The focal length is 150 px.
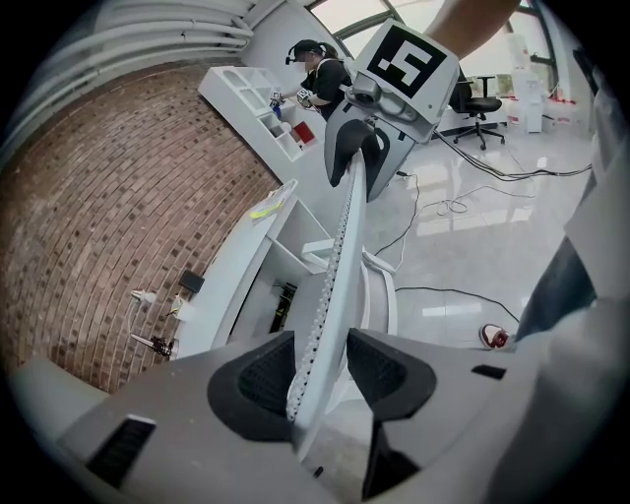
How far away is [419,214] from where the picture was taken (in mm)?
1024

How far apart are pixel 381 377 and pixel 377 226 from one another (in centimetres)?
129.0

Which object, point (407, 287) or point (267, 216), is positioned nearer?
point (267, 216)

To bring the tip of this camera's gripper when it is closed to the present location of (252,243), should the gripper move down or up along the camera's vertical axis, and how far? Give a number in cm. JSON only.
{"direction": "up", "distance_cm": 9.4}

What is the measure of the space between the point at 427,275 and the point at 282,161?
1466 millimetres

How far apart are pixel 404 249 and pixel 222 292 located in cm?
108.6

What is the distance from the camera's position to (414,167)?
136.0cm

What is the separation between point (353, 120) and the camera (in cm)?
13.5

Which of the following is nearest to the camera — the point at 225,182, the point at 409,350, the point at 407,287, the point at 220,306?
the point at 409,350

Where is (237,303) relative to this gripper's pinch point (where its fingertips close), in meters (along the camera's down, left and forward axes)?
(0.128, 0.293, 0.372)

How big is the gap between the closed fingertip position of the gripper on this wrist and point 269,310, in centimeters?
115.4

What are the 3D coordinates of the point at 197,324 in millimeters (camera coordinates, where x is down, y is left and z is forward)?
(301, 505, 491)

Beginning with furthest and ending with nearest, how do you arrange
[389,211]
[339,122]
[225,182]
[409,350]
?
[389,211] → [225,182] → [339,122] → [409,350]

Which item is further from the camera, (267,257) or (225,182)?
(225,182)

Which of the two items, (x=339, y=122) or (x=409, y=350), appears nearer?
(x=409, y=350)

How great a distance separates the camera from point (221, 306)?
44.7 cm

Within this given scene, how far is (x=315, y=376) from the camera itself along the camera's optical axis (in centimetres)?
7.4

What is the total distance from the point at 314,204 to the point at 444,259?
1.284 m

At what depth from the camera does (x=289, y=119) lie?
1574mm

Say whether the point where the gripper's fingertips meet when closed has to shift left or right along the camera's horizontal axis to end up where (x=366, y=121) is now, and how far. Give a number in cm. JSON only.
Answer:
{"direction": "right", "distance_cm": 4.8}

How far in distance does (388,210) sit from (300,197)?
0.897m

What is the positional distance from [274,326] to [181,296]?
74.1cm

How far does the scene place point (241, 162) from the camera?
1121 mm

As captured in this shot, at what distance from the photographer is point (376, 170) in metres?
0.146

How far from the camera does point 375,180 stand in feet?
0.494

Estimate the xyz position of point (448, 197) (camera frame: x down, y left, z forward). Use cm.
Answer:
(-45.6, -106.6, 92.7)

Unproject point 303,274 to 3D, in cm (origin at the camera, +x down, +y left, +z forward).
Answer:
(13.0, 8.3, 91.7)
